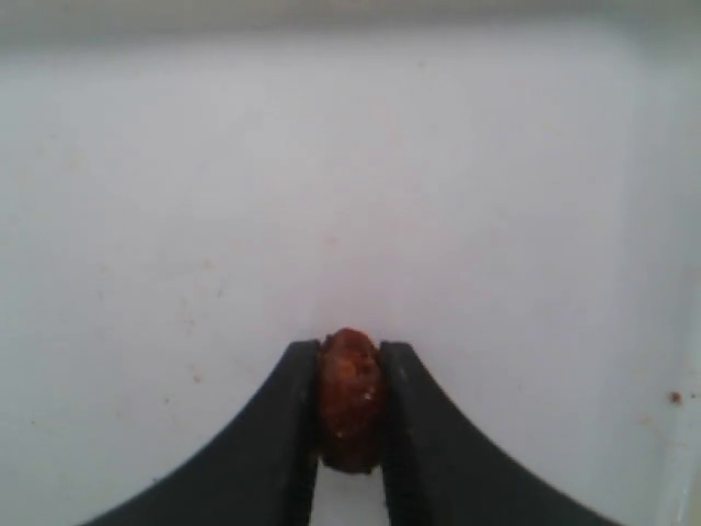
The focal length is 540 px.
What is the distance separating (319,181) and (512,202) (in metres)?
0.039

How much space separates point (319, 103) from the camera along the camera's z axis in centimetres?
10.4

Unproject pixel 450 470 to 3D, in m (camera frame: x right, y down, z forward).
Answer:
(0.013, 0.030, 0.070)

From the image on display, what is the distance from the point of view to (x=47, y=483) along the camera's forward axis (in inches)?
5.48

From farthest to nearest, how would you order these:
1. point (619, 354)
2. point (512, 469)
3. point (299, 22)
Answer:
point (619, 354) > point (299, 22) > point (512, 469)

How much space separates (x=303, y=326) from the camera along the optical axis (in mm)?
120

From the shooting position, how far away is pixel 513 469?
71mm

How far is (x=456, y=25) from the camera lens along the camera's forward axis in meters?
0.098

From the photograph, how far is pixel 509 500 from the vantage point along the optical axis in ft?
0.208

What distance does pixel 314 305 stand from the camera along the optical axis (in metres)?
0.118

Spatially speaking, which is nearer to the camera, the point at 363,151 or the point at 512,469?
the point at 512,469

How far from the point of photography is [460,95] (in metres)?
0.102

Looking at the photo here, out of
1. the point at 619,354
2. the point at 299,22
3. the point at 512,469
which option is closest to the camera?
the point at 512,469

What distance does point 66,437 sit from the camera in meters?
0.134

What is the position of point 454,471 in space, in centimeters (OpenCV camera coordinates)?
(1.4, 3.0, 7.0)

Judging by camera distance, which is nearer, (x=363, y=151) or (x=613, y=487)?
(x=363, y=151)

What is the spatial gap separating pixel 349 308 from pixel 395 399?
0.093ft

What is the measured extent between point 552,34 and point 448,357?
0.069 m

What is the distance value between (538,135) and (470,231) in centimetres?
2.3

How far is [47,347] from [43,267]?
20 millimetres

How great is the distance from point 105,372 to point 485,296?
0.290 ft

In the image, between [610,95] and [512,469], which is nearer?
[512,469]

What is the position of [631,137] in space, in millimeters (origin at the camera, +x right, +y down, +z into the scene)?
(54, -19, 104)
